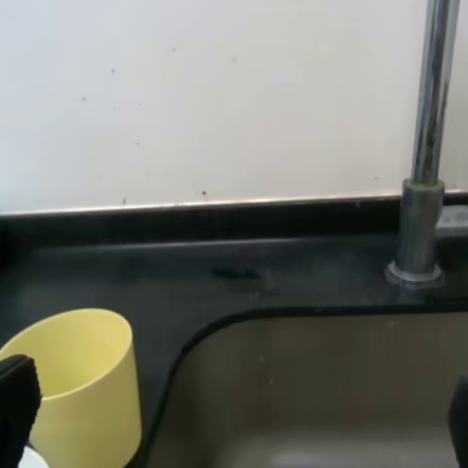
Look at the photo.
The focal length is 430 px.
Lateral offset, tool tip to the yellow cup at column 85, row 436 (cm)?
left 8.8 centimetres
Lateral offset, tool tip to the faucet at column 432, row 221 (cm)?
right 15.3 centimetres
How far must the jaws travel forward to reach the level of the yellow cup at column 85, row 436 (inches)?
2.1 inches
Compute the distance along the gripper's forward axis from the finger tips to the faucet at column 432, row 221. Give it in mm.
274 millimetres
